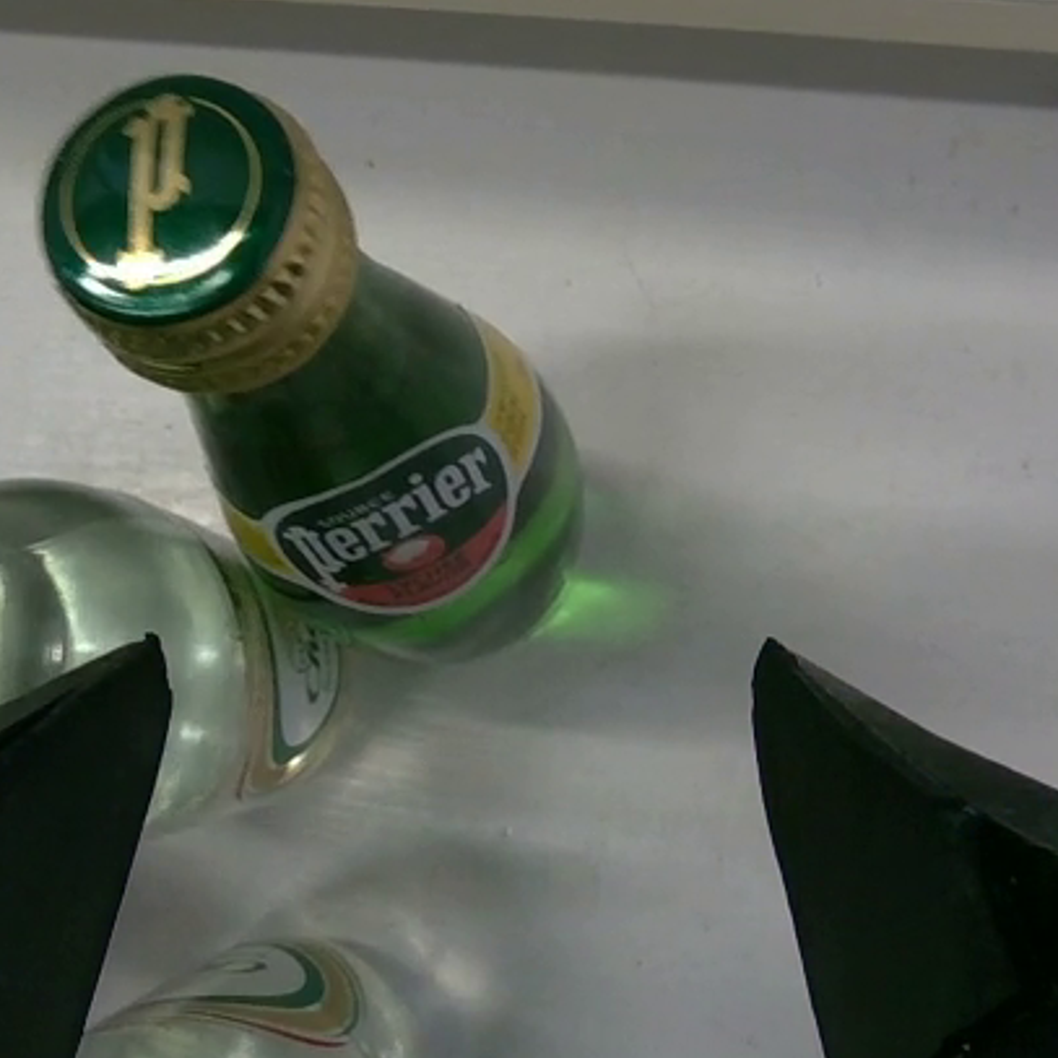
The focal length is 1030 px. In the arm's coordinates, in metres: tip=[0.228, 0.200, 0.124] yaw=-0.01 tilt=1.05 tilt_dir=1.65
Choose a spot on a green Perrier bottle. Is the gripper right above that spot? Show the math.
Green Perrier bottle: at (393, 464)
Going straight down, the gripper lands at: (544, 696)
Offset right in the picture: about -0.005 m
Offset up in the picture: about 0.027 m
Picture right, in the arm's axes = (cos(yaw), sin(yaw)) = (cos(-0.01), sin(-0.01)) = (1.000, -0.010)
Picture up, in the arm's axes = (-sin(yaw), cos(yaw)) = (0.010, 1.000)
Move = offset right * picture right + offset up * picture up = -0.005 * (1.000, -0.010) + 0.027 * (0.010, 1.000) = (-0.005, 0.027) m
Goal = tip + move = (0.228, 0.200) + (-0.005, 0.027) = (0.223, 0.227) m
Distance to move = sqrt((-0.005)^2 + 0.027^2) = 0.027 m
Lined up (within 0.02 m)? 0.027 >= 0.02, so no
